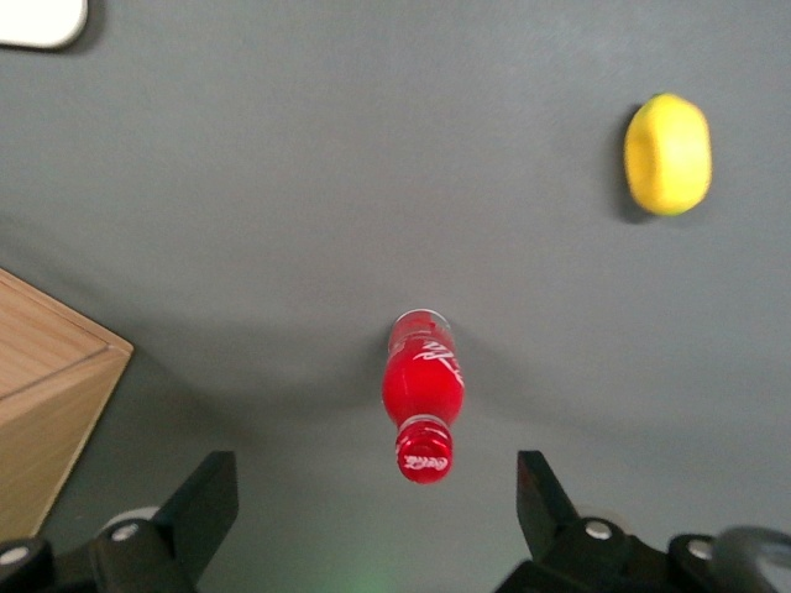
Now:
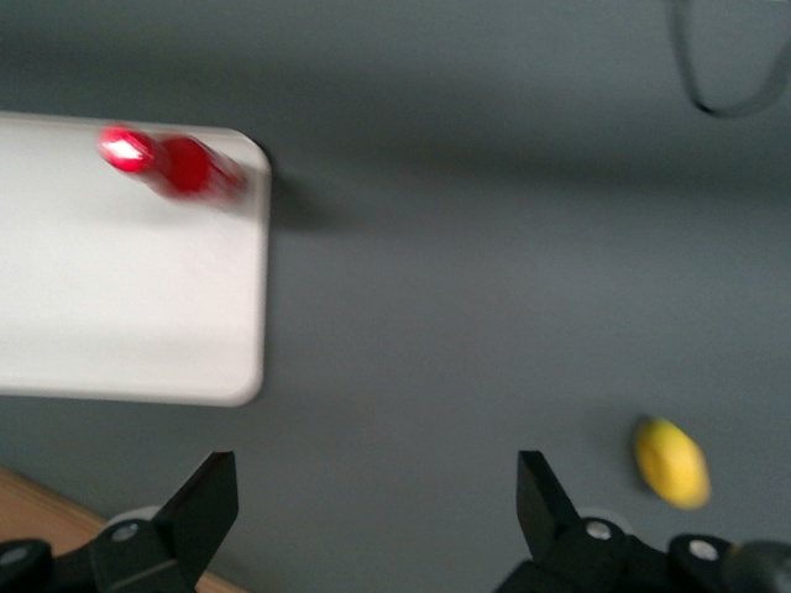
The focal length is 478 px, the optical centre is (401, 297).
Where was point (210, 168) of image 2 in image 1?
out of view
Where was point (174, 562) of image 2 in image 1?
on the gripper
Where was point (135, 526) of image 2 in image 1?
on the gripper
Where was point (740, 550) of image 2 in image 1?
on the gripper
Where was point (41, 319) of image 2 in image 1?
out of view
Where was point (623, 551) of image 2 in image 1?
on the gripper
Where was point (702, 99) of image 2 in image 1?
out of view
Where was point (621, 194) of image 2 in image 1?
out of view
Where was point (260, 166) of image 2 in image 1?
out of view
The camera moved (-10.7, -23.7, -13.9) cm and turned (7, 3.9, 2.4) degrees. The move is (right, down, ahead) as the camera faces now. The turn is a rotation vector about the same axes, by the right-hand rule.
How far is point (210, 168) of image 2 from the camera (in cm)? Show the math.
Match in image 1: out of view, so can't triangulate
Estimated depth ≈ 36.7 cm
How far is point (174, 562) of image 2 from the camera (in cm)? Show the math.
Match in image 1: it moves with the camera, so can't triangulate
Estimated depth ≈ 8.0 cm
